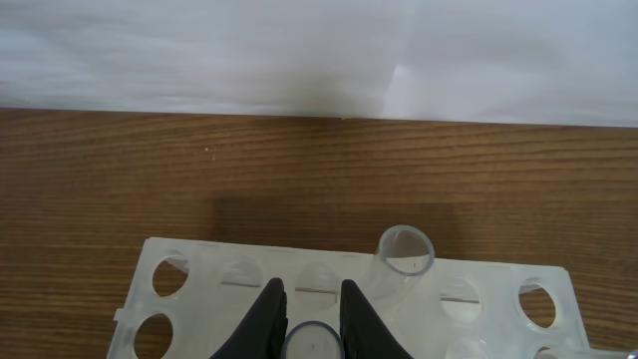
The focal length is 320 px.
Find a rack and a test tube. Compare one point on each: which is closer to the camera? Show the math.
Rack: pixel (204, 256), depth ≈ 13.6 cm
Test tube: pixel (313, 342), depth ≈ 8.5 cm
Comparison: 8.5 < 13.6
Answer: test tube
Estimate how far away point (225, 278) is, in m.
0.131
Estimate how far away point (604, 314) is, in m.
0.209
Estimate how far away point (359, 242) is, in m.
0.234
